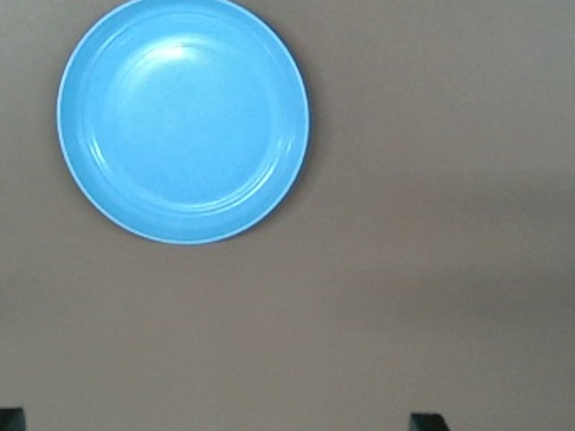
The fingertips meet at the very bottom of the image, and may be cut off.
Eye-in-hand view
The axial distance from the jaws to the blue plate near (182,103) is 14.7 inches.
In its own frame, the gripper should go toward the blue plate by 2.1 inches to the left and 3.4 inches up.
